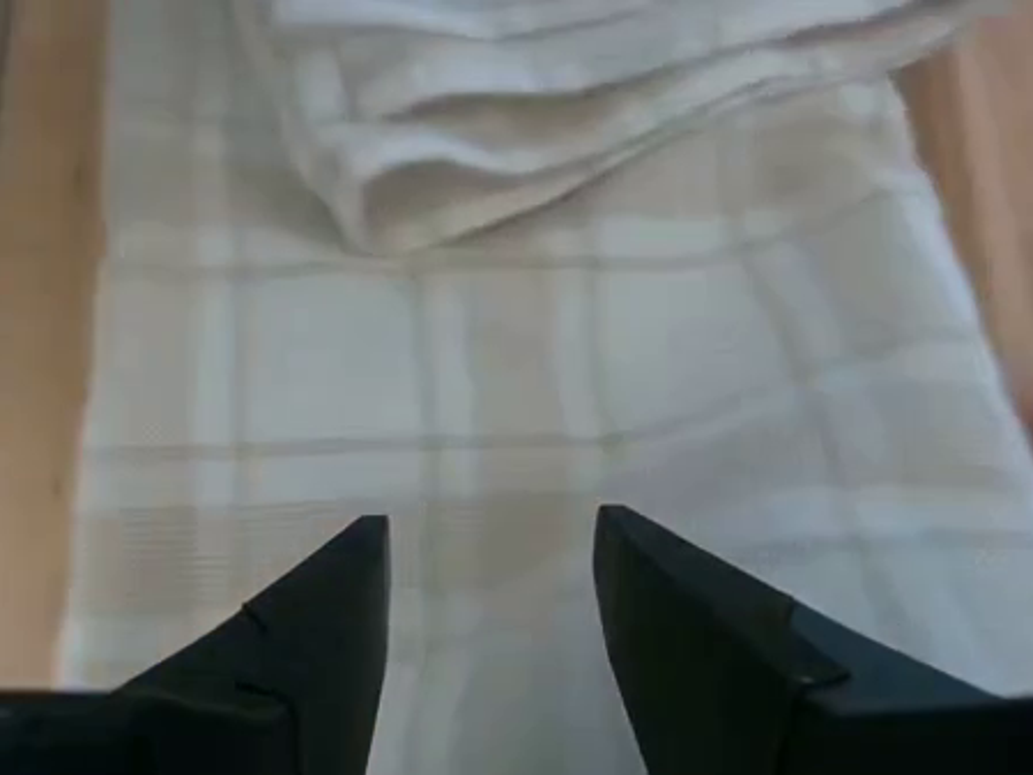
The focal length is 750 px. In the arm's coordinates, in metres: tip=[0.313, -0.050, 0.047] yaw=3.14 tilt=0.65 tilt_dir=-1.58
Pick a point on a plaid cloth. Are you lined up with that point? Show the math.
Plaid cloth: pixel (686, 353)
Where the gripper would land, going straight down: (475, 578)
Gap right in the image ~ 0.048 m
Gap up in the image ~ 0.048 m
Image right, in the arm's axes = (cos(yaw), sin(yaw)) = (cos(3.14), sin(3.14)) = (-1.000, 0.002)
Image up, in the arm's axes = (-sin(yaw), cos(yaw)) = (-0.002, -1.000)
Move = gap right * image right + gap up * image up = 0.048 * (-1.000, 0.002) + 0.048 * (-0.002, -1.000) = (-0.048, -0.048) m
Goal = tip + move = (0.313, -0.050) + (-0.048, -0.048) = (0.265, -0.098) m
Distance to move = sqrt((-0.048)**2 + (-0.048)**2) = 0.068 m
Lined up (within 0.02 m)? 0.068 >= 0.02, so no
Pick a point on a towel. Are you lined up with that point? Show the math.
Towel: pixel (422, 67)
Where the gripper would land, going straight down: (475, 578)
Gap right in the image ~ -0.010 m
Gap up in the image ~ 0.101 m
Image right, in the arm's axes = (cos(yaw), sin(yaw)) = (cos(3.14), sin(3.14)) = (-1.000, 0.002)
Image up, in the arm's axes = (-sin(yaw), cos(yaw)) = (-0.002, -1.000)
Move = gap right * image right + gap up * image up = -0.010 * (-1.000, 0.002) + 0.101 * (-0.002, -1.000) = (0.010, -0.101) m
Goal = tip + move = (0.313, -0.050) + (0.010, -0.101) = (0.323, -0.151) m
Distance to move = sqrt(0.010**2 + (-0.101)**2) = 0.101 m
Lined up (within 0.02 m)? 0.101 >= 0.02, so no
